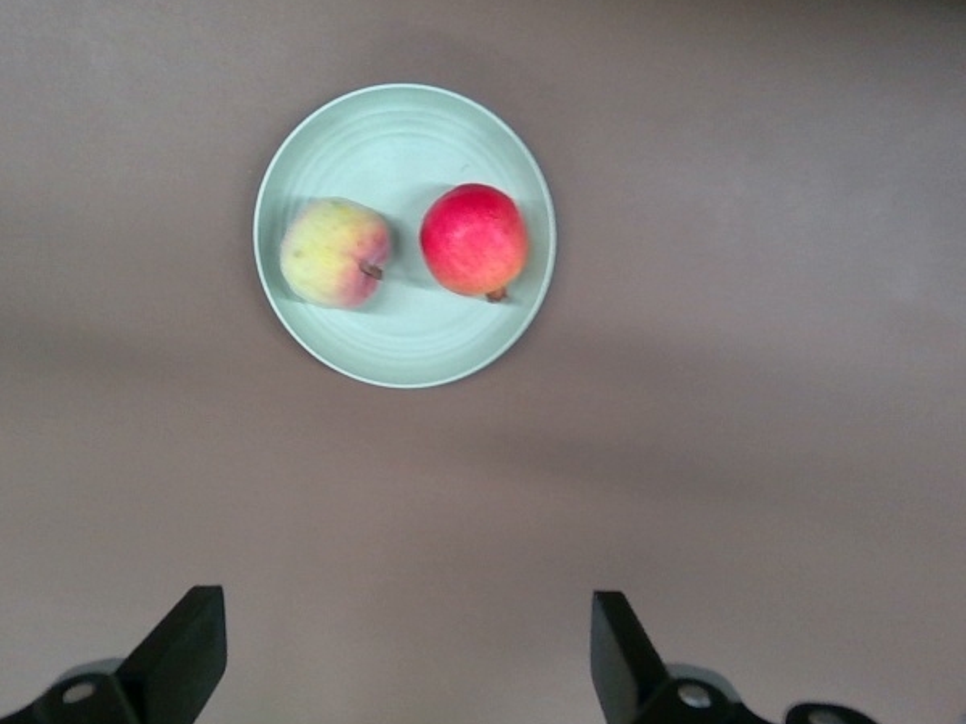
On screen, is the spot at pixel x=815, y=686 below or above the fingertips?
Below

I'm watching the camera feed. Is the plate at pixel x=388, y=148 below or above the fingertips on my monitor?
Above

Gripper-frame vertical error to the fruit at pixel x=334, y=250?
116 mm up

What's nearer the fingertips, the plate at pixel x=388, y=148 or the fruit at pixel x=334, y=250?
The fruit

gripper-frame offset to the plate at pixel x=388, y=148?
36 mm left, 196 mm up, 333 mm forward

